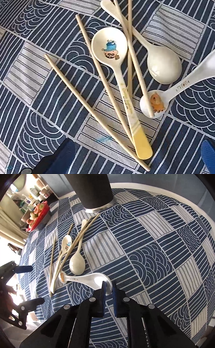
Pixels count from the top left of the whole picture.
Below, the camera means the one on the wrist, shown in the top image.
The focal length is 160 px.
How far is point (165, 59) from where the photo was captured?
0.163 m

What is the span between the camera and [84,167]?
0.159 m

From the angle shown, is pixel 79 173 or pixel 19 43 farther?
pixel 19 43

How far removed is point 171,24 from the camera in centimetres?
19.2

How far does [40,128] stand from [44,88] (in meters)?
0.051

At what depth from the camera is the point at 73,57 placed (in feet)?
0.640

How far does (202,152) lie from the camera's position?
9.3 centimetres

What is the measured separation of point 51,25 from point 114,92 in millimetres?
144

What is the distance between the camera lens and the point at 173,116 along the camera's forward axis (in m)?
0.161

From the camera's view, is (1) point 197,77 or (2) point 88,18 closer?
(1) point 197,77

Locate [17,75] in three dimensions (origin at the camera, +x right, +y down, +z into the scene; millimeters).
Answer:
(-133, -18, 202)

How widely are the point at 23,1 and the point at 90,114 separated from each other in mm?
265

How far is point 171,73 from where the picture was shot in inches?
6.41

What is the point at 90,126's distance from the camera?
0.170 meters

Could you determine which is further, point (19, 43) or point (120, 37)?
point (19, 43)

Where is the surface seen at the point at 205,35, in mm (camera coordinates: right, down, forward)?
(134, -77, 181)

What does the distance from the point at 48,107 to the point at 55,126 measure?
0.98 inches
